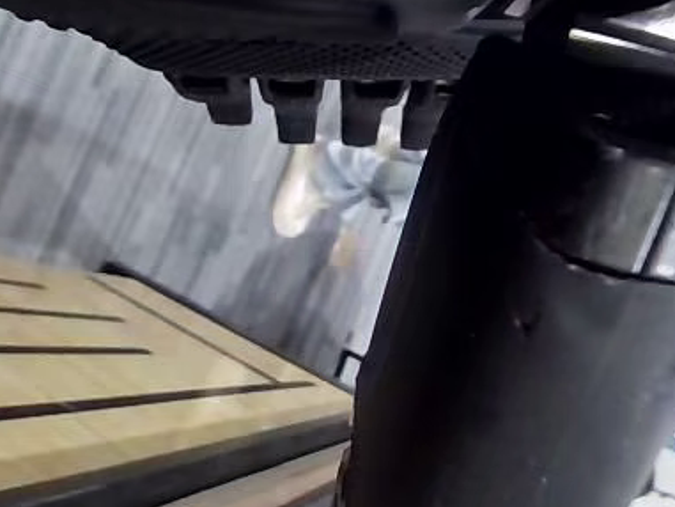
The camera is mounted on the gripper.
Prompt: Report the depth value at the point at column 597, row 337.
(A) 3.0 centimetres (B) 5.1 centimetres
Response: (B) 5.1 centimetres

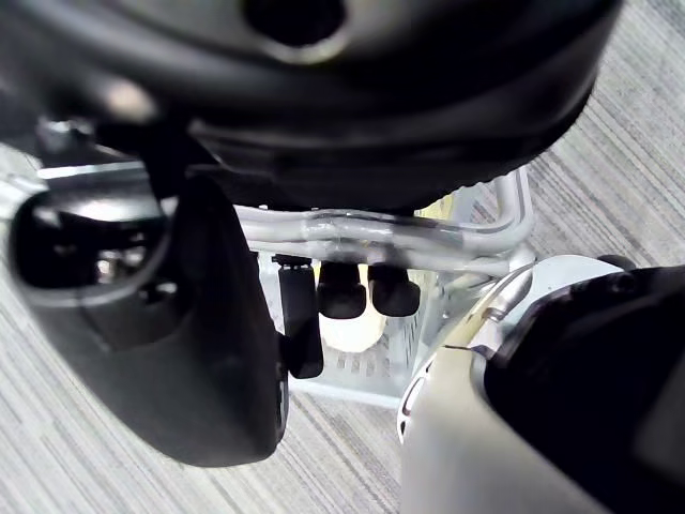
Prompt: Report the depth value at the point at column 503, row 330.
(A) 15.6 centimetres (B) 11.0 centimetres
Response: (B) 11.0 centimetres

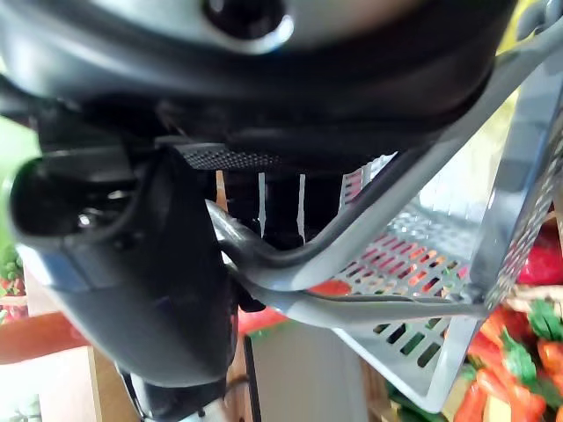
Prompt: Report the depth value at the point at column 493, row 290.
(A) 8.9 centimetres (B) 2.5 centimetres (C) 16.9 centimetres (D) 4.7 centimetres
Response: (C) 16.9 centimetres

